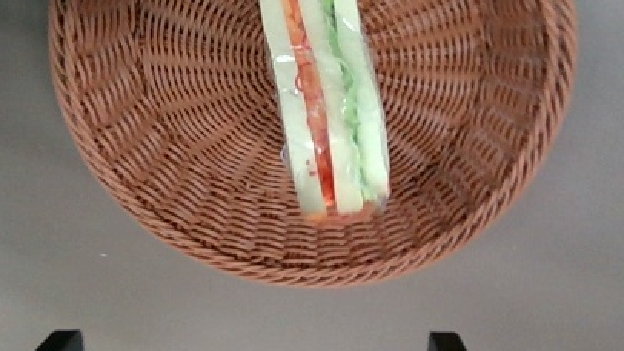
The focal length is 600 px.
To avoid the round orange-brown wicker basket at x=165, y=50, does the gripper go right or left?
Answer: right
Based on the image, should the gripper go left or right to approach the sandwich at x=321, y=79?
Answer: right
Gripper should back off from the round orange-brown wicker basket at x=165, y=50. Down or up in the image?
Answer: down
